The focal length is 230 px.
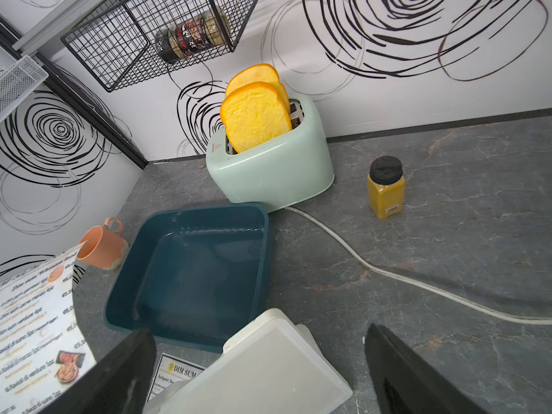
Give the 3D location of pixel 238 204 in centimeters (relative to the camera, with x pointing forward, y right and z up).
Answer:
(46.9, -7.9, 0.6)

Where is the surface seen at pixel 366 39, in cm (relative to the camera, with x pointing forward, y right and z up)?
(42.5, 15.9, 27.8)

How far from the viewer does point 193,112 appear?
25.84 inches

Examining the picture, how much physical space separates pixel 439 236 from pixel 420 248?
1.29 inches

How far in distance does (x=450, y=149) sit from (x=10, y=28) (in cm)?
104.5

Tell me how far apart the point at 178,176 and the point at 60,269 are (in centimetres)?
59.2

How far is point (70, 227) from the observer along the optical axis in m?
0.678

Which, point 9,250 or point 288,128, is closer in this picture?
point 288,128

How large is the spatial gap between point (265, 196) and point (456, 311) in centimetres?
32.8

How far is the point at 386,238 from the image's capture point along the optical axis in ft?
1.342

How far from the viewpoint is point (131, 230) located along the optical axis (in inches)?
26.47

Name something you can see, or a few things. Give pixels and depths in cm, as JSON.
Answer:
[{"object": "menu holder", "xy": [268, 366], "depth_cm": 22.0}, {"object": "bin", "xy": [193, 273], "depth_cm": 50.6}]

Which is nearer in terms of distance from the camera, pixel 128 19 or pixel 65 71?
pixel 128 19

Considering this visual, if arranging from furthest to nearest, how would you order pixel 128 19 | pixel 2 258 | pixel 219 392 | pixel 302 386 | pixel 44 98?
pixel 44 98, pixel 2 258, pixel 128 19, pixel 302 386, pixel 219 392

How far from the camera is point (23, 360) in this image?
0.507 feet

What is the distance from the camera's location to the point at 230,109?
0.366m

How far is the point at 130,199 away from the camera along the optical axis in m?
0.763

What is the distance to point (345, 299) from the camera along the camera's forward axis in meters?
0.382
